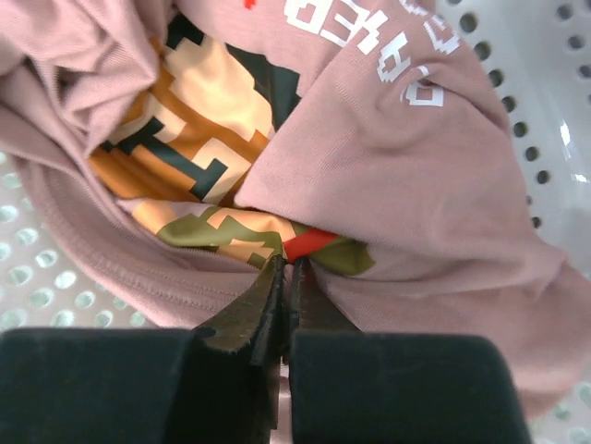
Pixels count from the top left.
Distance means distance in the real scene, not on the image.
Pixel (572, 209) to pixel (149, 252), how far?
179 mm
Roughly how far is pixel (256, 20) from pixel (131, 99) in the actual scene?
54 mm
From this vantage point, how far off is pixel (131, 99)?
133 mm
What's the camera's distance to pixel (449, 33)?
118 mm
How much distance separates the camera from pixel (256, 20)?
128 mm
